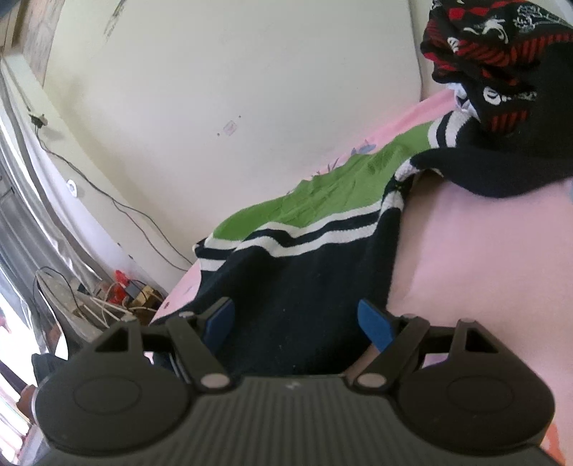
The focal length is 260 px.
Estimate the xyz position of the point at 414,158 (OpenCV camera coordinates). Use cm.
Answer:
(8.3, -5.8, 17.1)

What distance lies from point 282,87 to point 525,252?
45.9 centimetres

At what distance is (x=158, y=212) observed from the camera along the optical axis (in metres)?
0.792

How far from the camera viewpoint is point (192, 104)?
1.662ft

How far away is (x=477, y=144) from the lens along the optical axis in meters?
0.158

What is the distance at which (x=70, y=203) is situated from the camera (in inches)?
29.96

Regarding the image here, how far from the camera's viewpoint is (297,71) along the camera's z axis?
402 mm

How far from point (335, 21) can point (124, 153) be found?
2.326 ft

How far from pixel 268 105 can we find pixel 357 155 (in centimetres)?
20.7

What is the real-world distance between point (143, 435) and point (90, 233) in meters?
1.139

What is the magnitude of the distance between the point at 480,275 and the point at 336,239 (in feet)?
0.453

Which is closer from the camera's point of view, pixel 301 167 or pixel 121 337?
pixel 121 337

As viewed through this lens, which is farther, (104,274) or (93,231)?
(104,274)

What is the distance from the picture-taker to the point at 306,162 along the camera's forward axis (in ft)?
1.709

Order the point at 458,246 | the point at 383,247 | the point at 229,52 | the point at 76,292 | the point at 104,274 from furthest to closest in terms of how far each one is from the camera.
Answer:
1. the point at 104,274
2. the point at 76,292
3. the point at 229,52
4. the point at 383,247
5. the point at 458,246

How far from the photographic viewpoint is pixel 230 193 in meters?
0.639

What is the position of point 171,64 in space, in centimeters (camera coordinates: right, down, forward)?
(-28.3, -38.9, 45.1)

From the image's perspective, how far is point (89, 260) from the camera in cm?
97.3

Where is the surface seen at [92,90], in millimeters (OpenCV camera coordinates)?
(-656, -471, 555)

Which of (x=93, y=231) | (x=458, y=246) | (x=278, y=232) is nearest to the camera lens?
(x=458, y=246)

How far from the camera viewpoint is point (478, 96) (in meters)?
0.170

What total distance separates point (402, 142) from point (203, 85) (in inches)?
16.86

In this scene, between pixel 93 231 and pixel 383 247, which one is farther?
pixel 93 231
